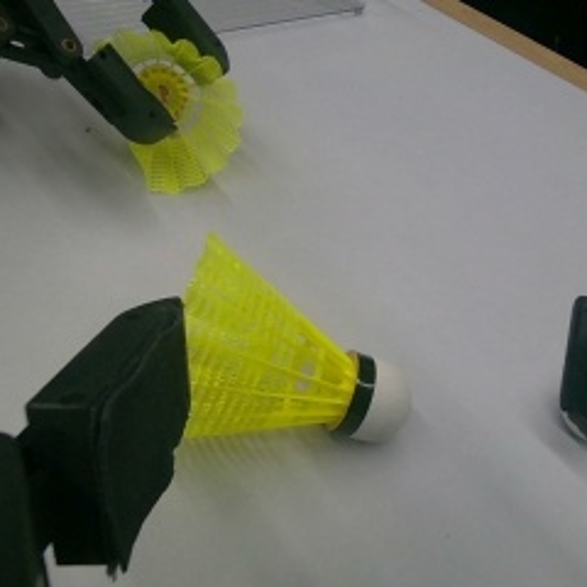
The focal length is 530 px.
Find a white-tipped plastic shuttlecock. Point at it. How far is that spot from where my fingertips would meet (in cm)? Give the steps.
Where the fingertips would meet: pixel (371, 324), depth ≈ 11.2 cm
White-tipped plastic shuttlecock: pixel (179, 77), depth ≈ 23.0 cm
Forward = object depth − fingertip depth = 23.0 − 11.2 = 11.8 cm
Right of the fingertips ≈ -7.4 cm
Down from the fingertips ≈ -10.1 cm
Straight-line distance = √(forward² + right² + down²) = √(11.8² + (-7.4)² + (-10.1)²) = 17.2 cm
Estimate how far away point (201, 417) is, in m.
0.14
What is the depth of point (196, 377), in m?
0.13
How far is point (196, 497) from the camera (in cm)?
15.6
